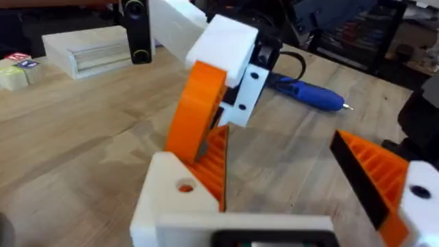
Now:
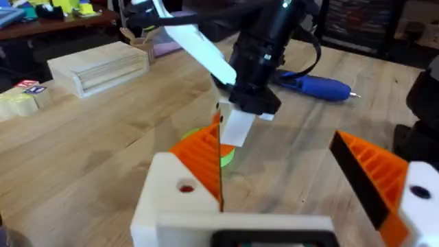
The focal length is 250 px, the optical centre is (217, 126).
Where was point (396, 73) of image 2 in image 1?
[386, 90]
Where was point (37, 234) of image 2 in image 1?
[18, 214]
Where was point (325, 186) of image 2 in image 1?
[313, 192]
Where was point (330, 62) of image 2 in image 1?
[325, 73]
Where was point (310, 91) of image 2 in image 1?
[305, 98]
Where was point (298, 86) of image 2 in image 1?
[293, 92]
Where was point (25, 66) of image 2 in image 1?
[13, 40]
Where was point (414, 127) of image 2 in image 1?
[402, 143]
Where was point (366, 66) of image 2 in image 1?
[359, 81]
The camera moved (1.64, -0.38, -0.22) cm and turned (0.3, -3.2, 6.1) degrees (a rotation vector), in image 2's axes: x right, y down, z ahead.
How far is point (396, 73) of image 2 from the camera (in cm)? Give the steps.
Match in image 1: (386, 90)
Lens distortion: small
With the camera's turn undone = (386, 90) rotated by (-0.3, 3.2, -6.1) degrees = (402, 71)
Shift in x = 402 - 396 = 6 px, too small to triangulate
Depth by eye ≈ 70.8 cm
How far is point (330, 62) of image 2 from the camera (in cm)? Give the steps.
Match in image 1: (325, 73)
Lens distortion: small
With the camera's turn undone = (325, 73) rotated by (-0.3, 3.2, -6.1) degrees = (335, 61)
Shift in x = 335 - 330 = 5 px, too small to triangulate
Depth by eye ≈ 74.7 cm
